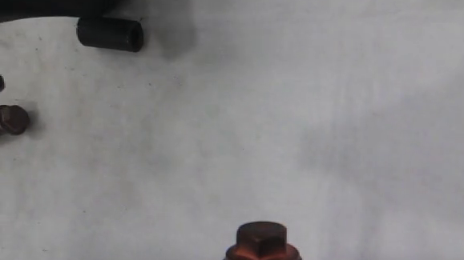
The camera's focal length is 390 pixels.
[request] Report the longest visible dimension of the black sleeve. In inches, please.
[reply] Approx. 1.5 inches.
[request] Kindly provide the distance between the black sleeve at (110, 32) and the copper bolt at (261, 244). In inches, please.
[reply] Approx. 7.1 inches.
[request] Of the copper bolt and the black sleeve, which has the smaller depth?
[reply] The copper bolt.
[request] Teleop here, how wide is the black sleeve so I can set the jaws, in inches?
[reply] Approx. 0.7 inches.
